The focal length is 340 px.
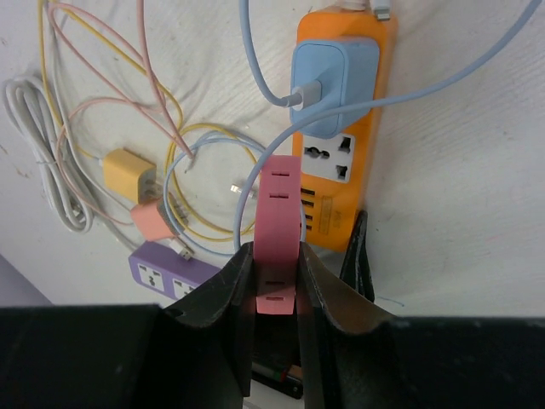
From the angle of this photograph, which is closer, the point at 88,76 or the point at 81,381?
the point at 81,381

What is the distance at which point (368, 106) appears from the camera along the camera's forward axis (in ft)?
0.587

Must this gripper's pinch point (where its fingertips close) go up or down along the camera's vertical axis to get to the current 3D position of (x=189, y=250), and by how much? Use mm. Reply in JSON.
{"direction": "down", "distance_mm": 29}

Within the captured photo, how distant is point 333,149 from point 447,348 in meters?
0.187

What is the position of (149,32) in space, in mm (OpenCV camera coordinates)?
(-99, -135, 254)

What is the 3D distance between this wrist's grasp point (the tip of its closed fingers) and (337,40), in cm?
10.1

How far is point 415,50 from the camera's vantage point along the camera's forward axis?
0.192 m

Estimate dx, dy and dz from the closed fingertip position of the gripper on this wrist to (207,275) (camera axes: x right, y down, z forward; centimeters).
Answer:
(-7.8, 5.4, 21.9)

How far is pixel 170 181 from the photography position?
1.095 ft

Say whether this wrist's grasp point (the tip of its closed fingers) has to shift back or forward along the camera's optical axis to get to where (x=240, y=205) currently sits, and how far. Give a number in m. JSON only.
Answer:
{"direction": "forward", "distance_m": 0.076}

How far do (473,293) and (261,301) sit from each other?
0.203m

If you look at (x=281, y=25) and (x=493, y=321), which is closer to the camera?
(x=493, y=321)

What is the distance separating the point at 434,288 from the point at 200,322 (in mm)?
260

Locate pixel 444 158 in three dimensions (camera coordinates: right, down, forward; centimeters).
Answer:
(10.8, -3.4, 21.7)

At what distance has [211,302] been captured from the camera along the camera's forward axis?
8.2cm

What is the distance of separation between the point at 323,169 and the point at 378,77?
67 millimetres

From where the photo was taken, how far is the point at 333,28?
0.170 m

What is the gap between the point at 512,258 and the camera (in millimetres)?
235

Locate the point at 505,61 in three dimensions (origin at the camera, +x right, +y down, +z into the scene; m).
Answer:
(0.122, -0.080, 0.178)

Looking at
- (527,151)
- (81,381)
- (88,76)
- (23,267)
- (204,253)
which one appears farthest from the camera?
(23,267)

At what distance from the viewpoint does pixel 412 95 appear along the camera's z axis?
20.0 cm

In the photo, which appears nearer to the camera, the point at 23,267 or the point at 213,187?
the point at 213,187

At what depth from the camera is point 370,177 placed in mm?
246

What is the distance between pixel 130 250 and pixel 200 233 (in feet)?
0.422

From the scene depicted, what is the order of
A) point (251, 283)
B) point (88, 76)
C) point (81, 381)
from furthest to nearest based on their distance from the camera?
point (88, 76)
point (251, 283)
point (81, 381)

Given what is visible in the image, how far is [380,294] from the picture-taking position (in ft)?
0.994

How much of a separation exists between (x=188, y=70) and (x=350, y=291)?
23.0 centimetres
